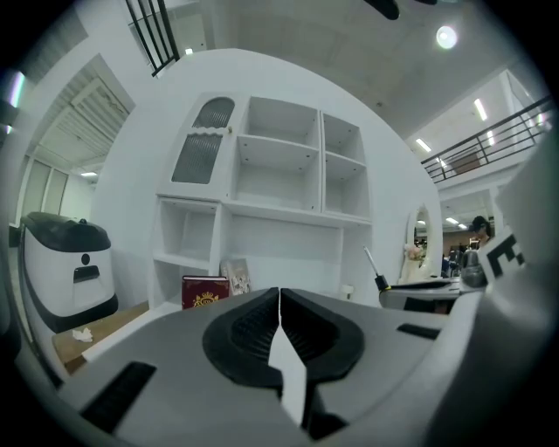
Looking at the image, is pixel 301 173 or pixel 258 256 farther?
pixel 301 173

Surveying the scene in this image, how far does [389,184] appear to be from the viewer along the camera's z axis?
3.076 ft

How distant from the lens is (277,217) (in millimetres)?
691

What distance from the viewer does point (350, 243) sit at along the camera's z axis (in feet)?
2.373

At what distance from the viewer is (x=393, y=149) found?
1.029 metres

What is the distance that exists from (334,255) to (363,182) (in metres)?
0.473

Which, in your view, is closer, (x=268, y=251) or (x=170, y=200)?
(x=170, y=200)

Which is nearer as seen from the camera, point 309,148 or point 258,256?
point 309,148

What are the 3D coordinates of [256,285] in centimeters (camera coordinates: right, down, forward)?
(-12.4, 35.5, 70.7)

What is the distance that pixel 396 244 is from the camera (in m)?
0.890

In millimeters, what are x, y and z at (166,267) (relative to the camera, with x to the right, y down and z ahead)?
(-537, 215, 506)

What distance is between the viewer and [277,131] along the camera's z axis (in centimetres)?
81.7

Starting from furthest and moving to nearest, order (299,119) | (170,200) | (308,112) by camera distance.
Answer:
(299,119) → (308,112) → (170,200)

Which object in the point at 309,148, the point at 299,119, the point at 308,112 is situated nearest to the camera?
the point at 309,148

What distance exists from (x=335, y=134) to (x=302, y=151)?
1.343ft

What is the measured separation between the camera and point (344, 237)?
0.788 meters

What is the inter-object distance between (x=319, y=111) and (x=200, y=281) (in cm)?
101.9

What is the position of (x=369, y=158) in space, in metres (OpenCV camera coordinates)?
(0.779, -0.550, 0.926)

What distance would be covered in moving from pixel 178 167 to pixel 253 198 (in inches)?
16.48

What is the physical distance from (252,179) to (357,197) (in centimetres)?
62.2

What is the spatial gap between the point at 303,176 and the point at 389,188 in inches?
32.12

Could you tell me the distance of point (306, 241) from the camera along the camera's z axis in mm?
777

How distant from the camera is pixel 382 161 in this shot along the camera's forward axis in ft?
3.137
